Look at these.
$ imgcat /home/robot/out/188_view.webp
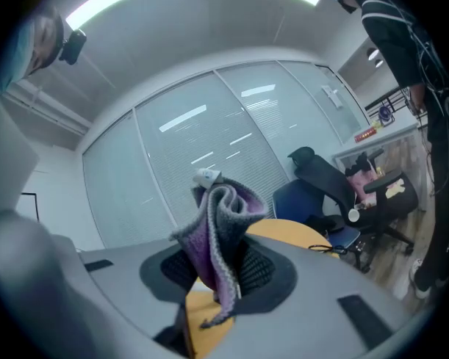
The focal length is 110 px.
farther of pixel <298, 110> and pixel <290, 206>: Pixel <298, 110>.
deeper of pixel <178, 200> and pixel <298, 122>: Pixel <298, 122>.
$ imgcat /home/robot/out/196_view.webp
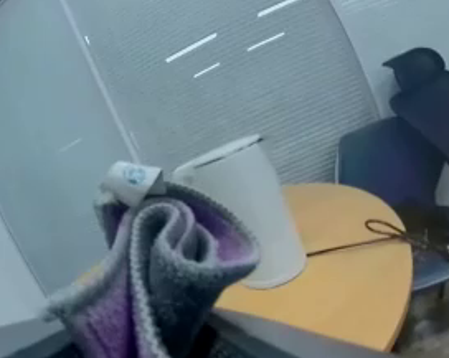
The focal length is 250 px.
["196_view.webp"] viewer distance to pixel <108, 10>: 0.972 m.
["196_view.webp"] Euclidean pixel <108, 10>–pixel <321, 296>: 1.347 m.
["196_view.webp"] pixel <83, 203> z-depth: 1.173 m.
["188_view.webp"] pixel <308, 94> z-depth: 1.128 m.
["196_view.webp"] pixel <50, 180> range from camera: 1.150 m.
